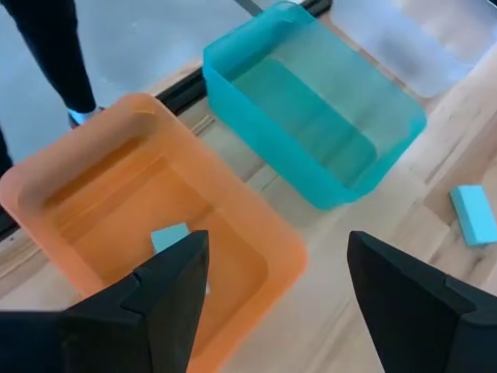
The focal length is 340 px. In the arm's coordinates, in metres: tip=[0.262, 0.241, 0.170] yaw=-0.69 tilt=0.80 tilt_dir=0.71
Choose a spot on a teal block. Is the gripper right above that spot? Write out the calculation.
Teal block: pixel (480, 229)
Going straight down, the gripper lands at: (229, 306)
Gap right in the picture ≈ 0.248 m
Gap up in the picture ≈ 0.074 m
Picture right, in the arm's axes = (cos(yaw), sin(yaw)) = (cos(-0.69), sin(-0.69)) = (0.771, -0.637)
Picture up, in the arm's axes = (-sin(yaw), cos(yaw)) = (0.637, 0.771)
Move = gap right × picture right + gap up × picture up = 0.248 × (0.771, -0.637) + 0.074 × (0.637, 0.771) = (0.238, -0.101) m
New position = tip + move = (0.262, 0.241) + (0.238, -0.101) = (0.500, 0.140) m
Length of the move = √(0.238² + (-0.101)²) = 0.259 m
Lined up (within 0.02 m)? 0.259 ≥ 0.02, so no
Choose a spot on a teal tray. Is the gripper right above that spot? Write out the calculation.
Teal tray: pixel (308, 103)
Going straight down, the gripper lands at: (229, 306)
Gap right in the picture ≈ 0.081 m
Gap up in the picture ≈ 0.213 m
Picture right, in the arm's axes = (cos(yaw), sin(yaw)) = (cos(-0.69), sin(-0.69)) = (0.771, -0.637)
Picture up, in the arm's axes = (-sin(yaw), cos(yaw)) = (0.637, 0.771)
Move = gap right × picture right + gap up × picture up = 0.081 × (0.771, -0.637) + 0.213 × (0.637, 0.771) = (0.198, 0.113) m
New position = tip + move = (0.262, 0.241) + (0.198, 0.113) = (0.460, 0.354) m
Length of the move = √(0.198² + 0.113²) = 0.228 m
Lined up (within 0.02 m)? 0.228 ≥ 0.02, so no
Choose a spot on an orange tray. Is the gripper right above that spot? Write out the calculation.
Orange tray: pixel (128, 177)
Going straight down, the gripper lands at: (229, 306)
Gap right in the picture ≈ -0.093 m
Gap up in the picture ≈ 0.107 m
Picture right, in the arm's axes = (cos(yaw), sin(yaw)) = (cos(-0.69), sin(-0.69)) = (0.771, -0.637)
Picture up, in the arm's axes = (-sin(yaw), cos(yaw)) = (0.637, 0.771)
Move = gap right × picture right + gap up × picture up = -0.093 × (0.771, -0.637) + 0.107 × (0.637, 0.771) = (-0.004, 0.142) m
New position = tip + move = (0.262, 0.241) + (-0.004, 0.142) = (0.258, 0.383) m
Length of the move = √((-0.004)² + 0.142²) = 0.142 m
Lined up (within 0.02 m)? 0.142 ≥ 0.02, so no
